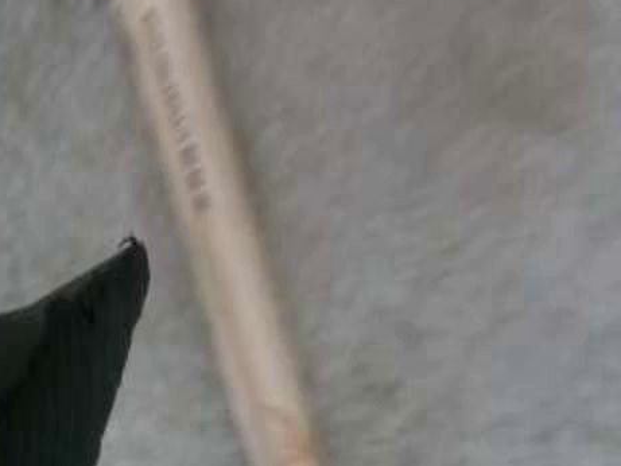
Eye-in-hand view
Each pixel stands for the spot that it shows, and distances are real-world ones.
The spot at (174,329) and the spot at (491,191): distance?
9.1 centimeters
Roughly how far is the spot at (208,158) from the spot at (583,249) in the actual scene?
10.9 centimeters
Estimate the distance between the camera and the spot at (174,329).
17.6 centimeters
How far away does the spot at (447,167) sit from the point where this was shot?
17.6 centimeters
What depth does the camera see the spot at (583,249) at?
18.5 centimeters
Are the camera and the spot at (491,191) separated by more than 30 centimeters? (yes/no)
No
